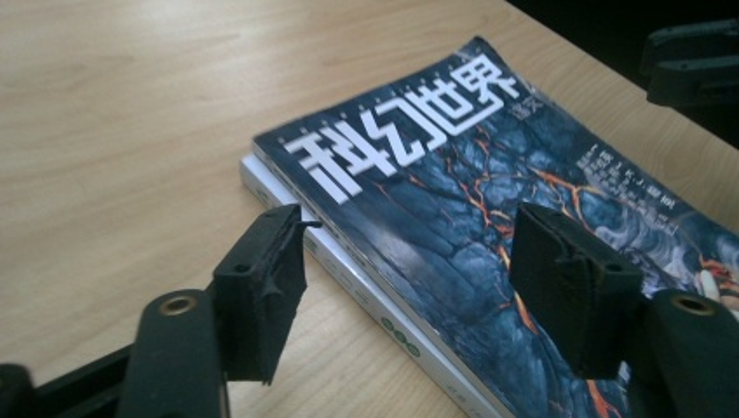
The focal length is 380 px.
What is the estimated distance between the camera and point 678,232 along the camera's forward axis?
208 millimetres

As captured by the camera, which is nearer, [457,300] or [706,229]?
[457,300]

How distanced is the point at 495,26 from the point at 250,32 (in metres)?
0.243

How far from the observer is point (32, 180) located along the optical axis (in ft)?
0.545

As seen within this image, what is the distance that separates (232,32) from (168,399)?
0.904 ft

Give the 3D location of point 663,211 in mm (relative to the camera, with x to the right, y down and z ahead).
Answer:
(168, 1, 216)

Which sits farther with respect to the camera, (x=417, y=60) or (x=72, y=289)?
(x=417, y=60)

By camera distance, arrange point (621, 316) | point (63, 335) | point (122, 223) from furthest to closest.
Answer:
point (122, 223), point (63, 335), point (621, 316)

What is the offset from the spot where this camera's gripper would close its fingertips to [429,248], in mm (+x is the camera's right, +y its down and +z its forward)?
(16, 9, 50)

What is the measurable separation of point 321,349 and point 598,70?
38.6 cm

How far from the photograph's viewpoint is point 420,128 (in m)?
0.211

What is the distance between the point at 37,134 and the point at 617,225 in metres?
0.296

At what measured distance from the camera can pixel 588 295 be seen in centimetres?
7.0

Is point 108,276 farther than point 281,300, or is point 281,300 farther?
point 108,276

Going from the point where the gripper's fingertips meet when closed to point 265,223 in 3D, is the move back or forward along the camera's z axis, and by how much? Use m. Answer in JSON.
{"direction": "back", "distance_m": 0.030}

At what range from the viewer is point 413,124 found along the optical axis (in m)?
0.211

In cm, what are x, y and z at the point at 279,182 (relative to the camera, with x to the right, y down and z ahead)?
(-4.2, -1.3, 17.5)

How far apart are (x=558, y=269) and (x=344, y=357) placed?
0.329 feet

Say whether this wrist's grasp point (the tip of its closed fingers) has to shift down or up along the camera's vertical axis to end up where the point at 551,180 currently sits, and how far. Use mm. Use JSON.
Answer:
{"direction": "up", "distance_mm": 24}

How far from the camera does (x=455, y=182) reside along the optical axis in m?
0.192

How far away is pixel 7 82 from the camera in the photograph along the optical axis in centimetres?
19.4

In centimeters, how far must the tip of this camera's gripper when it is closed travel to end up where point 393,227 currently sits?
5.2

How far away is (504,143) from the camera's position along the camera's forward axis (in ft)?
0.724

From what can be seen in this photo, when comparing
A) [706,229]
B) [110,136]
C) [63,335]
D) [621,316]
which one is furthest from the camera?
[706,229]

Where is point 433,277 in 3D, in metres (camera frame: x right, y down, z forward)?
(0.026, 0.028, 0.155)

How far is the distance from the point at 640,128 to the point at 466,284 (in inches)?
10.91

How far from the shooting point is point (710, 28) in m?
0.206
